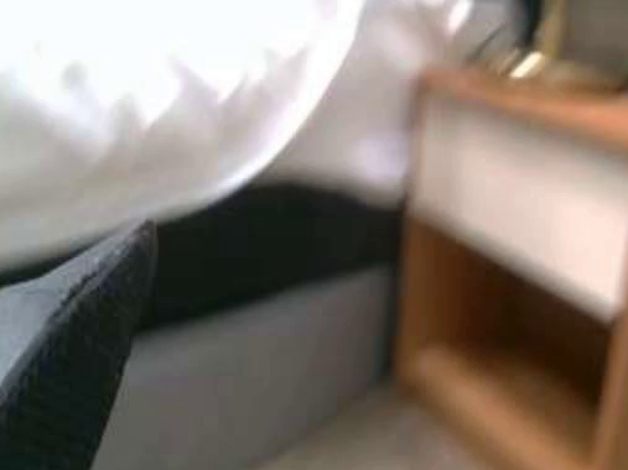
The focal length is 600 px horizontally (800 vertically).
Can you tell how far point (482, 129) is from the camera?
=> Roughly 0.791 metres from the viewpoint.
How much farther than point (569, 72) is point (523, 287) from the camera?
=> 0.326 metres behind.
closest to cam between point (503, 272) and point (603, 463)?
=> Point (603, 463) is in front.
what's the real distance point (603, 463) to point (569, 72)
=> Somewhere around 0.378 metres.
Tell me how far into the scene point (374, 402) sits, measured from the camera.
=> Depth: 1.026 metres.
